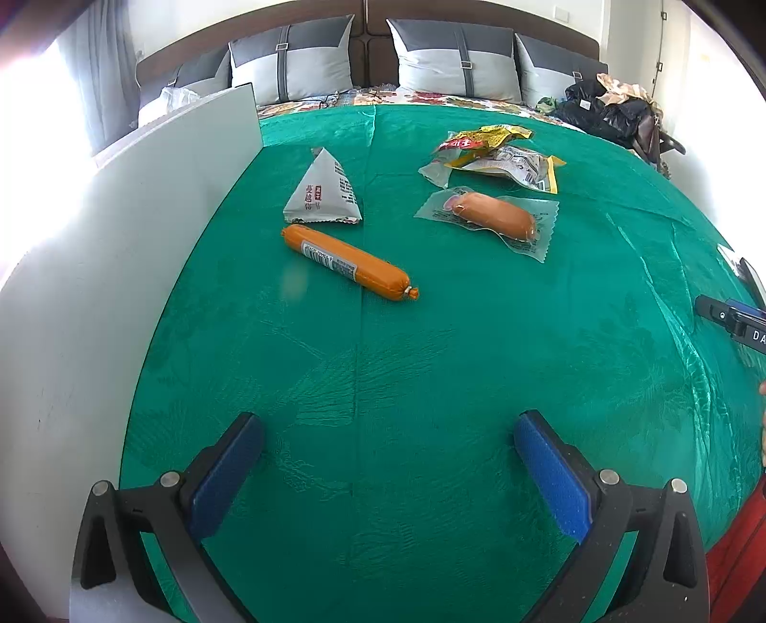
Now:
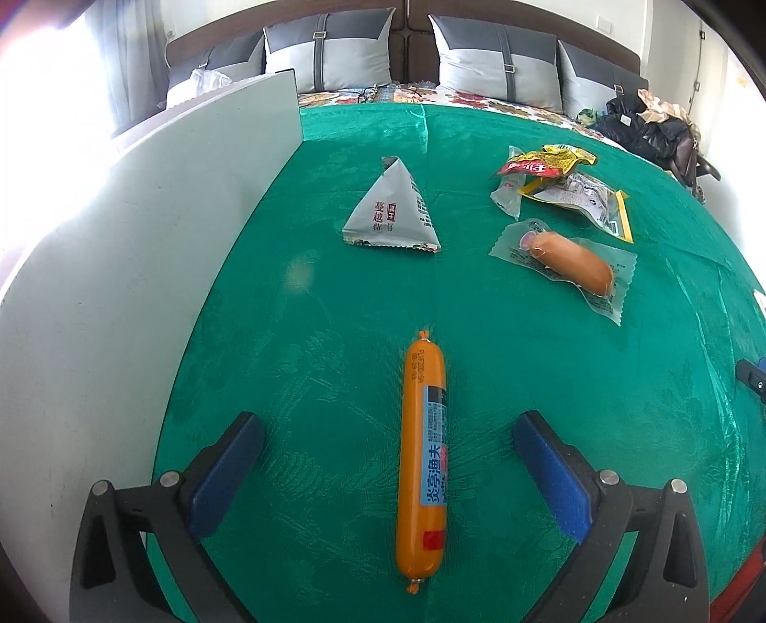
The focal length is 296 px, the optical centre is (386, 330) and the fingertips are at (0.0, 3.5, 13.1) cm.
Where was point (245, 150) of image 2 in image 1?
[208, 158]
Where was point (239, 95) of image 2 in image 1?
[201, 109]
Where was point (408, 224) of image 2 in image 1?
[332, 202]
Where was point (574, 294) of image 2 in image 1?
[495, 241]
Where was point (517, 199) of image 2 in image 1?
[446, 172]
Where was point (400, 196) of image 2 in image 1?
[325, 179]
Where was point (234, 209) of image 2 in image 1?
[201, 207]
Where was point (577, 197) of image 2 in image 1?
[503, 164]
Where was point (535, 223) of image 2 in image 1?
[460, 188]
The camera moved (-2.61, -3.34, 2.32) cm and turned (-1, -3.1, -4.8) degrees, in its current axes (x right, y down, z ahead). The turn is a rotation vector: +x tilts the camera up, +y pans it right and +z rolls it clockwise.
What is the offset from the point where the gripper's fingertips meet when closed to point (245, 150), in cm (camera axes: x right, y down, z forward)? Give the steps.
Match in image 1: (208, 158)
Lens distortion: too large to triangulate
Depth ≈ 17.6 cm
Right of the camera ≈ -10.7 cm
Down from the camera ≈ -13.7 cm
Offset = (right, down, depth) - fingertips = (-10.7, -13.7, 17.6) - (0.0, 3.5, 13.1) = (-10.7, -17.2, 4.5) cm
Between the fingers? no
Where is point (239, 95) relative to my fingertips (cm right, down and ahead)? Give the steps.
Match in image 1: (201, 109)
Lens distortion: too large to triangulate
Depth ≈ 14.4 cm
Right of the camera ≈ -10.7 cm
Down from the camera ≈ -17.1 cm
Offset = (right, down, depth) - fingertips = (-10.7, -17.1, 14.4) - (0.0, 3.5, 13.1) = (-10.7, -20.6, 1.3) cm
Between the fingers? no
